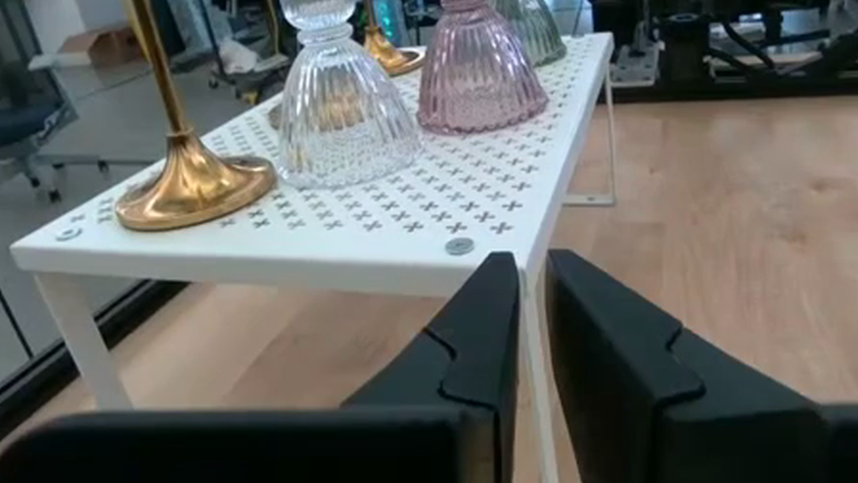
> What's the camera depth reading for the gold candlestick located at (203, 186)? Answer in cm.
about 25.3 cm
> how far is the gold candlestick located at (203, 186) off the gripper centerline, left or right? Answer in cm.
left: 11.8 cm
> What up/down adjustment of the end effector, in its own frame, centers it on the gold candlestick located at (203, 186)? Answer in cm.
down: 4.0 cm
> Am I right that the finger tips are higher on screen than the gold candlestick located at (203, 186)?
no
